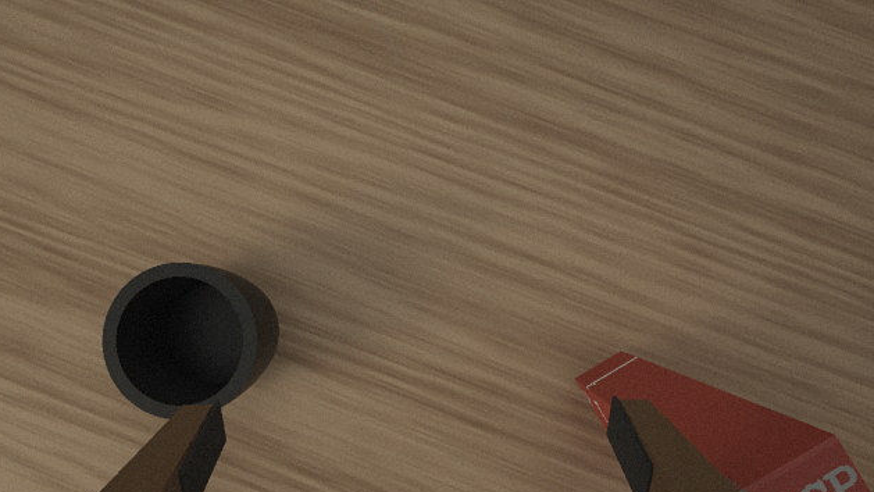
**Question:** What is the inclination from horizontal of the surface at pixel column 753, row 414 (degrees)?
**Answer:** 90

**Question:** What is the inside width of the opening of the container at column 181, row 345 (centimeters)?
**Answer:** 4.2

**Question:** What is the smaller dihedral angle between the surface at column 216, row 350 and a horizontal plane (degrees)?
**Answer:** 0

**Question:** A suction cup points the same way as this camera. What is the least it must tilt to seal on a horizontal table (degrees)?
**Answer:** 4

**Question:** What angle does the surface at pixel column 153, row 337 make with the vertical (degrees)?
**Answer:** 7

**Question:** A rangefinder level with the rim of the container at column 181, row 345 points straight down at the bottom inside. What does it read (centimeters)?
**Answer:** 3.0

